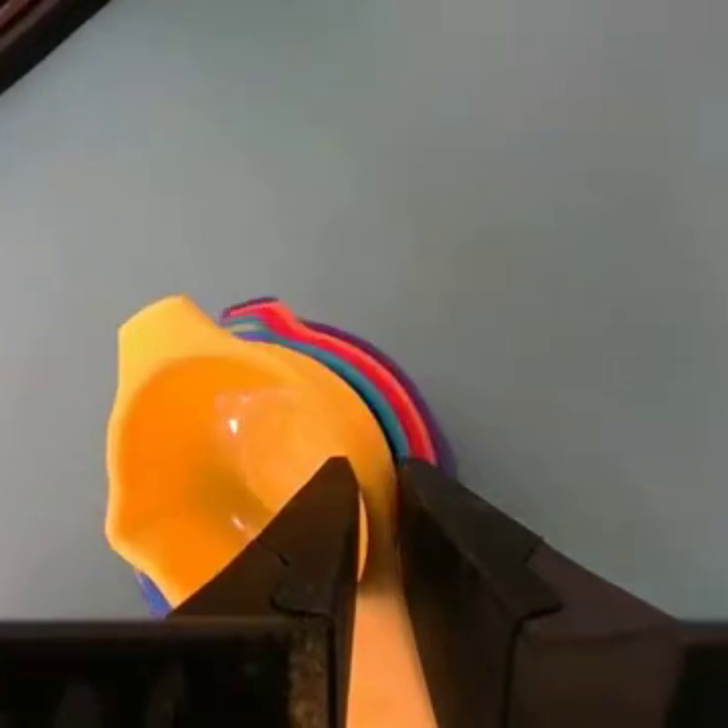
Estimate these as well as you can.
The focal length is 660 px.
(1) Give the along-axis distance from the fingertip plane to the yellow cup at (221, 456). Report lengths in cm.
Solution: Looks like 1.5 cm.
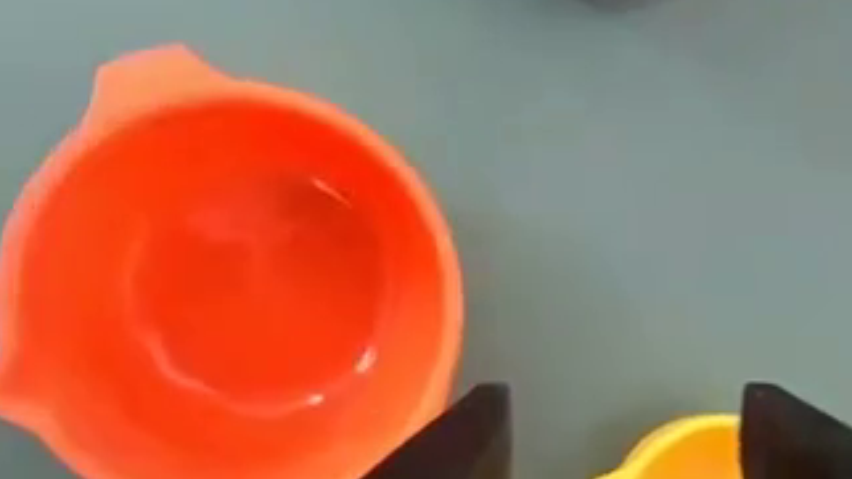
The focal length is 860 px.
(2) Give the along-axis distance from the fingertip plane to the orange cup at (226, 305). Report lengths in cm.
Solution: Looks like 7.6 cm.
